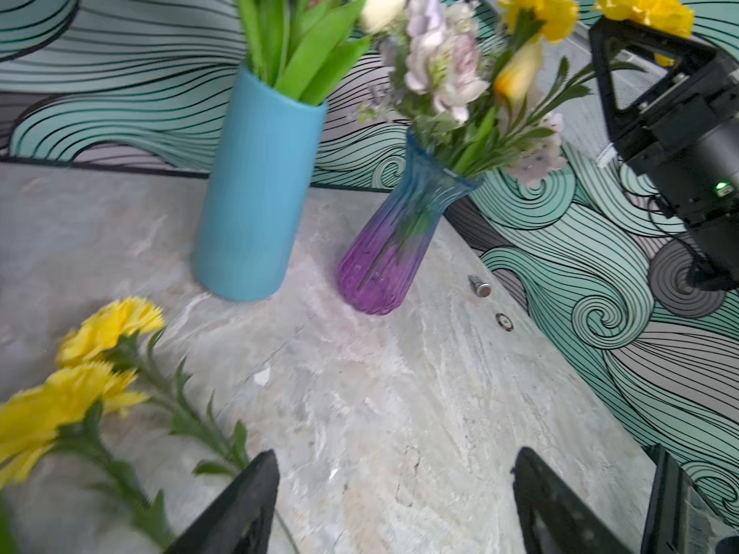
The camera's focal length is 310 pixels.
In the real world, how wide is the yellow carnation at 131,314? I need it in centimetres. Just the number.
2.8
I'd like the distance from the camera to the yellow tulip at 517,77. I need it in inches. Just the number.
11.1
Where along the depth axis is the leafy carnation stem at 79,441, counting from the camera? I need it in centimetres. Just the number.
20.8
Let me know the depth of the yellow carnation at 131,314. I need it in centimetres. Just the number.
25.6
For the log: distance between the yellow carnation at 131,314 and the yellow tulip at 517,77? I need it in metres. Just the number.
0.384
